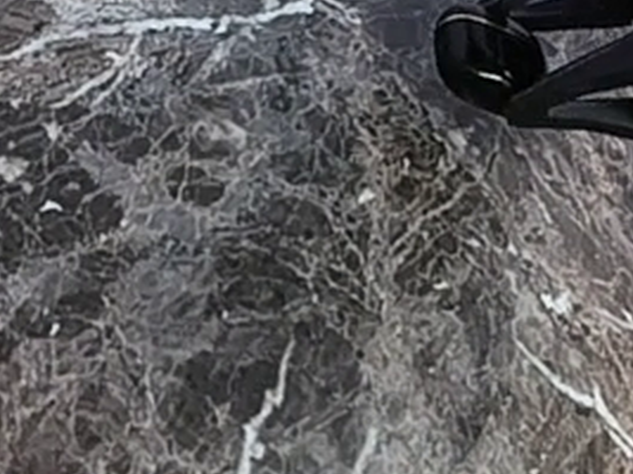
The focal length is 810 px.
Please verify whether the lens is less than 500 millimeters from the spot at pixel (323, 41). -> yes
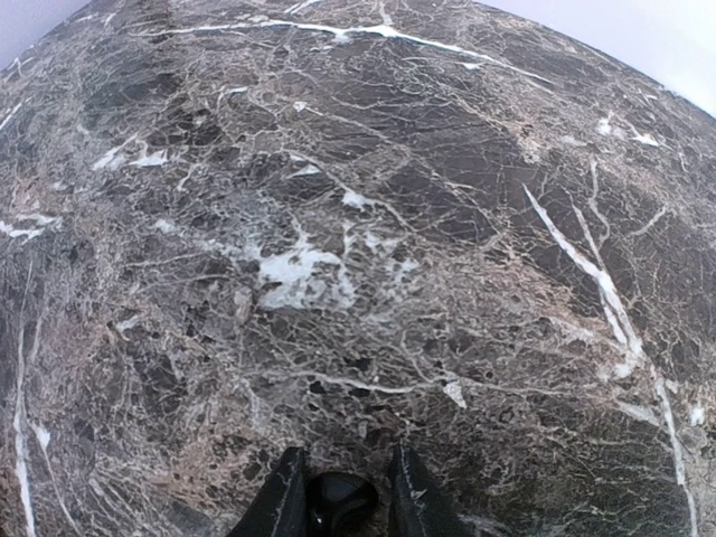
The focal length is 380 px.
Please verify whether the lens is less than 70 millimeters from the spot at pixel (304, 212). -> no
